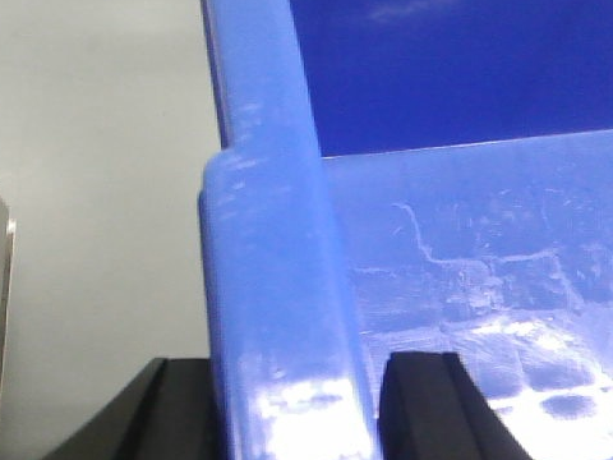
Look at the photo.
Operator: Is the distance from the camera to point x=248, y=10 smaller than the distance from the camera to the blue bin @ x=511, y=290?
Robot: yep
Operator: How far is point x=335, y=343 from where the picture was taken?
Robot: 10.0 centimetres
Operator: Let me know the depth of point x=227, y=387.
Robot: 9.5 centimetres
Operator: Can you tell me whether point x=294, y=76 or point x=447, y=288 is closer to the camera?
Robot: point x=294, y=76
Operator: What's the distance to point x=478, y=355 from the camera position?
Robot: 26.1 centimetres
Operator: Checking: how far is point x=335, y=343 from the blue bin @ x=511, y=290?
Robot: 21.5 centimetres
